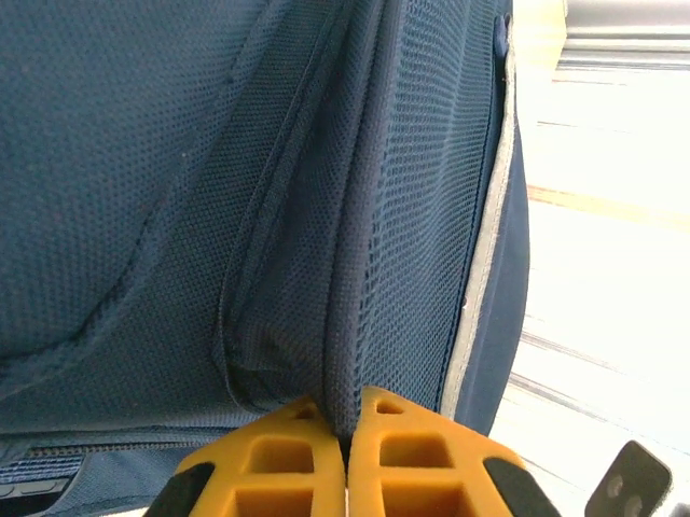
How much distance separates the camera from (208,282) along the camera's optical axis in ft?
0.30

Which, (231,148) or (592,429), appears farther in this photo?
(592,429)

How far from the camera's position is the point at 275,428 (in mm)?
74

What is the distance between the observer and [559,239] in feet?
2.19

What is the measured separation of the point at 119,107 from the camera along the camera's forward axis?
7.0 cm

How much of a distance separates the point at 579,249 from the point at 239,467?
706mm

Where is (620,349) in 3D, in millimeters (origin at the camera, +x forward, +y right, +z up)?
(604, 403, -131)

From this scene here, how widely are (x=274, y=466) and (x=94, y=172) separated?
0.06m

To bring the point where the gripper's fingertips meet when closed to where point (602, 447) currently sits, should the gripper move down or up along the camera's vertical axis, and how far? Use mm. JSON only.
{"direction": "down", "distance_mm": 235}

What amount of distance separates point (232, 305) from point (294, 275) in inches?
0.79

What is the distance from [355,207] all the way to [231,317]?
3.8 centimetres

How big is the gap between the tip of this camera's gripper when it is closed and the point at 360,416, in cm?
1.8

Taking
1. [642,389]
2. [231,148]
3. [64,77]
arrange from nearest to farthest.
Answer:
[64,77], [231,148], [642,389]

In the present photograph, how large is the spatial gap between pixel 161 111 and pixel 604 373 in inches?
27.69

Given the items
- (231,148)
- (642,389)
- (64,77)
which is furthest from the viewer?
(642,389)

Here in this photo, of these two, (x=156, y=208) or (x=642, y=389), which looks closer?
(x=156, y=208)

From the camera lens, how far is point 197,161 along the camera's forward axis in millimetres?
84

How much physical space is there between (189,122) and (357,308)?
1.87 inches

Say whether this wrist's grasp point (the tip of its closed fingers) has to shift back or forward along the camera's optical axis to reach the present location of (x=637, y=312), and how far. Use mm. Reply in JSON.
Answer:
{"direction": "forward", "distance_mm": 508}

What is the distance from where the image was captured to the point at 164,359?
0.295 feet

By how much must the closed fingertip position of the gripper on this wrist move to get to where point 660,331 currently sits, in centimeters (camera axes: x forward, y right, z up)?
(49.1, 44.4, -6.7)

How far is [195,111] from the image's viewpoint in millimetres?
81

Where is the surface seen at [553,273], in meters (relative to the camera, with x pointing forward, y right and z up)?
(0.665, 0.336, -0.023)

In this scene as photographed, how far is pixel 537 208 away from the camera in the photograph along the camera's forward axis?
0.69 metres

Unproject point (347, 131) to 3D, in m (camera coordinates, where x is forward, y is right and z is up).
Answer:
(0.079, 0.001, 0.024)

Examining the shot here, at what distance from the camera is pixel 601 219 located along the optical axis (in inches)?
25.36

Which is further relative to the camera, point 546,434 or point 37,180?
point 546,434
